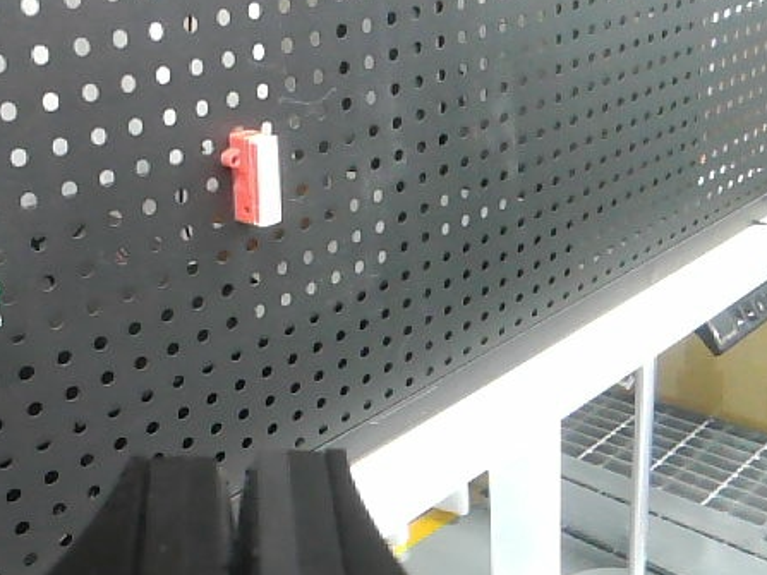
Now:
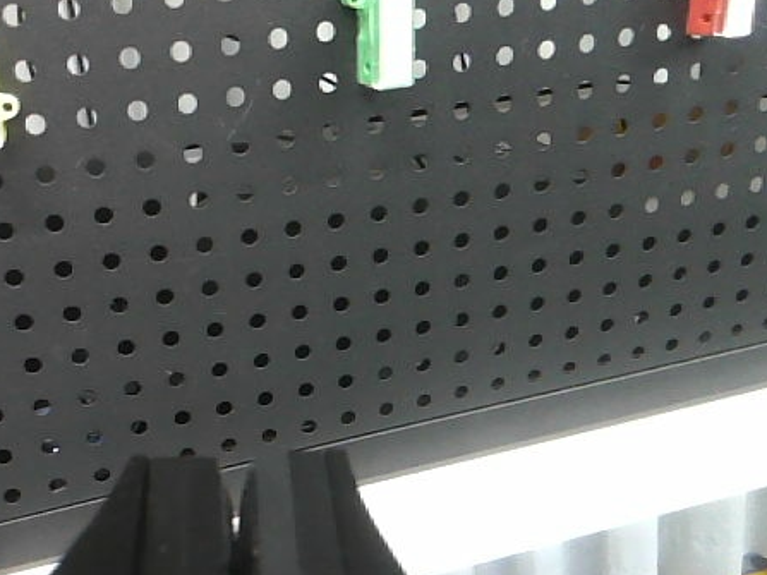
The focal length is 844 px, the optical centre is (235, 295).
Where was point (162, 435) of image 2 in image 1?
out of view
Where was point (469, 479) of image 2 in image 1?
out of view
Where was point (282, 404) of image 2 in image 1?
out of view
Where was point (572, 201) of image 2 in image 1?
[173, 367]
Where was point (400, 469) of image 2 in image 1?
out of view
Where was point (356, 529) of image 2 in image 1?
on the gripper
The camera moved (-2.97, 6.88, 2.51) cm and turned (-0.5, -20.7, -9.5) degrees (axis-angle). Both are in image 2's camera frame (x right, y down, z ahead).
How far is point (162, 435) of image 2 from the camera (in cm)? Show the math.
Match in image 1: out of view, so can't triangulate
Depth by eye ≈ 31.1 cm
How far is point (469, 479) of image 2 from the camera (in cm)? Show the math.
Match in image 1: out of view, so can't triangulate
Depth by eye ≈ 33.8 cm
